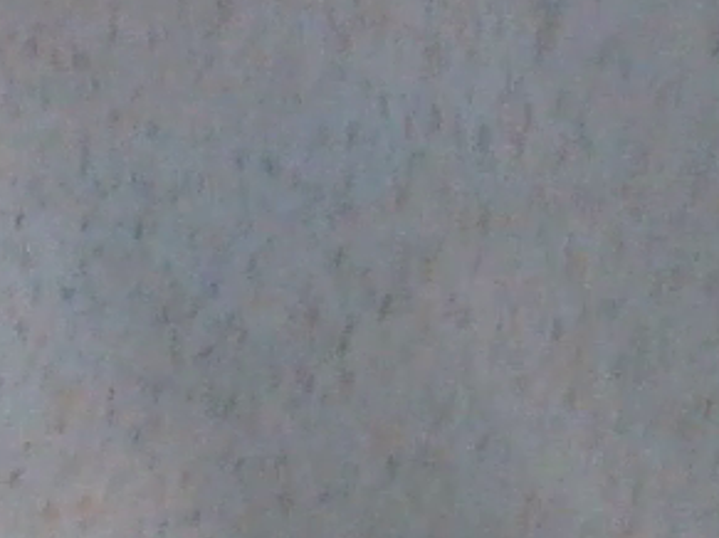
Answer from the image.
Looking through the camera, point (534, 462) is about 221 millimetres away.
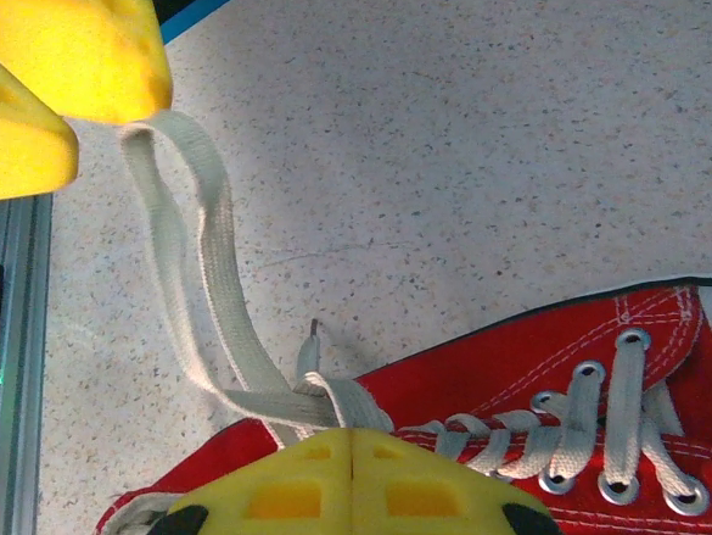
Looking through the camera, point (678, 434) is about 132 millimetres away.
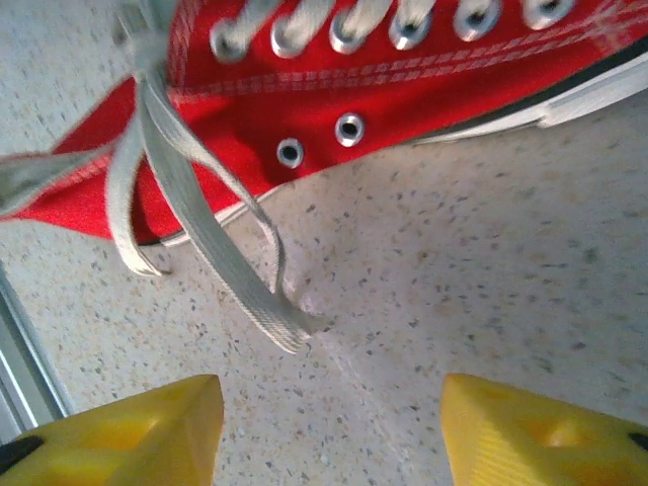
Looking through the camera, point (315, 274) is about 160 millimetres away.
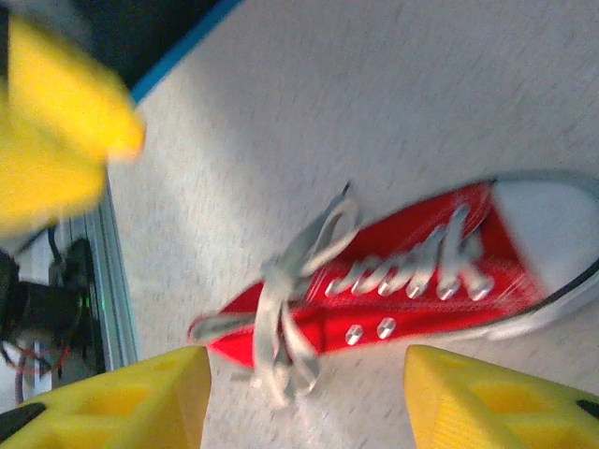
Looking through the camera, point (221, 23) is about 477 millimetres away.
